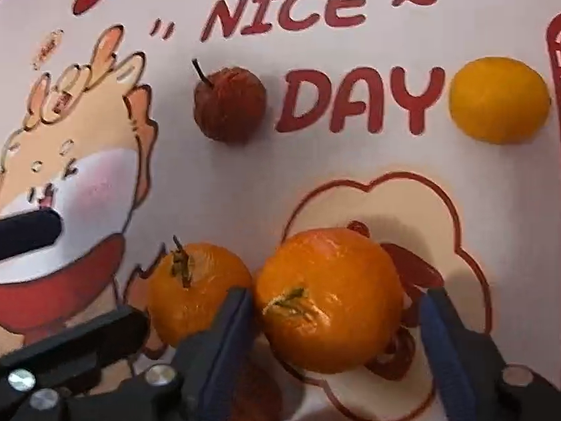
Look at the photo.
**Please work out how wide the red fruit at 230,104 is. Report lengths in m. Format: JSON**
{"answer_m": 0.030}

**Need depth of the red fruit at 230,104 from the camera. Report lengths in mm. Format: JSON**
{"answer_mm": 154}

